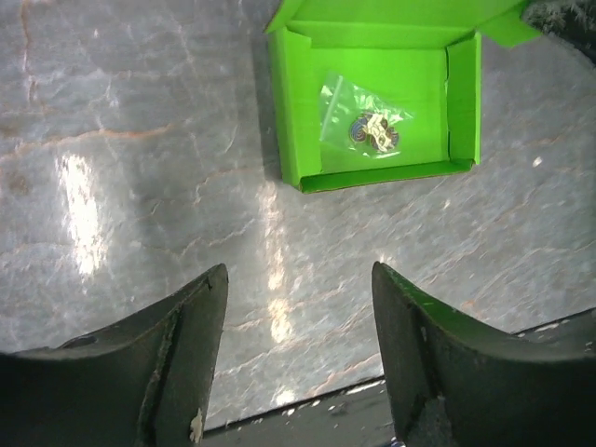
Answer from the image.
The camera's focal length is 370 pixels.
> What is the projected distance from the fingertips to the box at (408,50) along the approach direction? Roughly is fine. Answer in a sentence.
Along where the gripper points, the separation between its tips and the box at (408,50) is 16 cm.
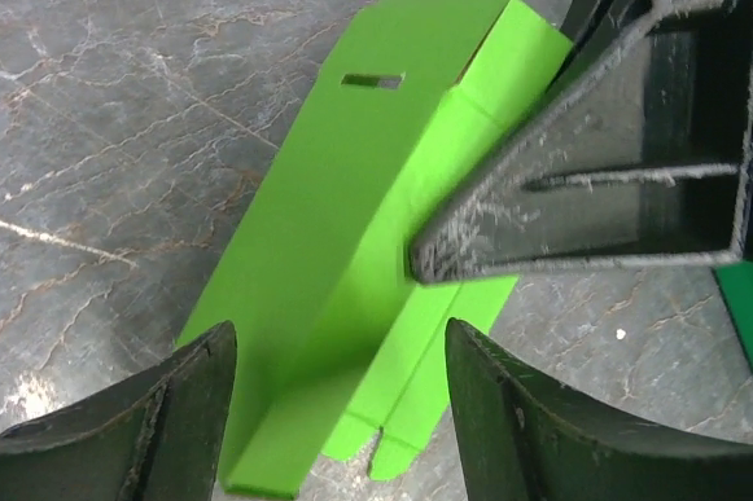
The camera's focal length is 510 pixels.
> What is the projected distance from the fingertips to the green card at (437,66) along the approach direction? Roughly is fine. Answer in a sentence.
Along where the gripper points, the separation between its tips and the green card at (437,66) is 5 cm.
